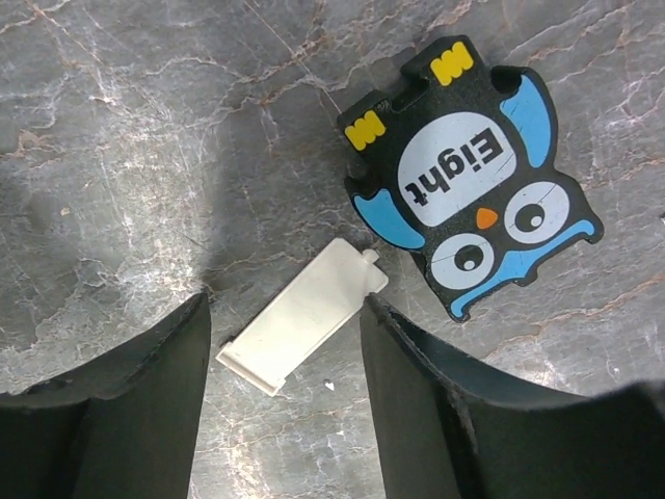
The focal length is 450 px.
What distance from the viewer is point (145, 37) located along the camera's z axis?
4.55 inches

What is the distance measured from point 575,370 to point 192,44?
0.559 ft

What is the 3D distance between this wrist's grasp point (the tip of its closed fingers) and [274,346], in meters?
0.021

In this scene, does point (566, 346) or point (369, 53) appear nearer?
point (369, 53)

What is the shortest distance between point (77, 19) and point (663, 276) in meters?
0.196

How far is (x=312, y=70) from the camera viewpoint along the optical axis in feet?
0.404

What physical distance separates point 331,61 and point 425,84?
0.028m

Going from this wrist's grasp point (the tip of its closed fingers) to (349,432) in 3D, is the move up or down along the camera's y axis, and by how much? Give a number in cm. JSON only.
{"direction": "down", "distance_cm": 5.5}

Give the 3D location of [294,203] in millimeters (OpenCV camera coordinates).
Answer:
(-12, -14, 138)

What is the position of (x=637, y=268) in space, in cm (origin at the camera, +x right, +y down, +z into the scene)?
(10.0, 0.6, 15.7)

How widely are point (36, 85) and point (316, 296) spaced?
0.104 m

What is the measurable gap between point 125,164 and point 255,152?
3.9cm

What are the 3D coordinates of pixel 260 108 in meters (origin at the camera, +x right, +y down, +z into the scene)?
(-0.021, -0.040, 0.126)

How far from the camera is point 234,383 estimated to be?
0.164 m

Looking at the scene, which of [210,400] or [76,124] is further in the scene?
[210,400]

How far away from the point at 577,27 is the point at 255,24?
0.086 metres

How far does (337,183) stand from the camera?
5.38 inches

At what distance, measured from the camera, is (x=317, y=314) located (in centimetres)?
15.4

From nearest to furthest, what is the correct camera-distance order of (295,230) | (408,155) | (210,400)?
1. (408,155)
2. (295,230)
3. (210,400)

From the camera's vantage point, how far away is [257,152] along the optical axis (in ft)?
0.428

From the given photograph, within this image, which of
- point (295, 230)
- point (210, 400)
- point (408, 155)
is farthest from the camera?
point (210, 400)

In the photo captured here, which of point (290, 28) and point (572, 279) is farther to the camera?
point (572, 279)

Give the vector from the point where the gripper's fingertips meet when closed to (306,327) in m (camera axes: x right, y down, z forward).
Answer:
(0.006, 0.010, 0.008)

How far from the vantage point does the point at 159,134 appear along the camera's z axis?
0.126 m

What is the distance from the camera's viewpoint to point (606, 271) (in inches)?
6.18

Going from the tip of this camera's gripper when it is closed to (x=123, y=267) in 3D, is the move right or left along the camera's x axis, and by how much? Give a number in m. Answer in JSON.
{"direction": "left", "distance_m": 0.053}

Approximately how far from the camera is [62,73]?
0.384 ft
